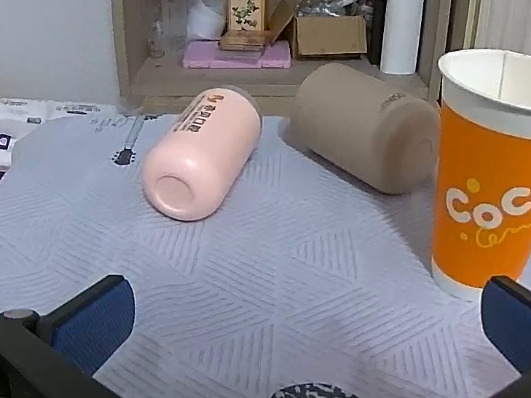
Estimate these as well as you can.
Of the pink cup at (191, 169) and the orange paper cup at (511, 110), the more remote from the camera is the pink cup.
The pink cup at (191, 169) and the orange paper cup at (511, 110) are 19.9 centimetres apart.
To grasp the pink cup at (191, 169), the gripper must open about 5.7 centimetres.
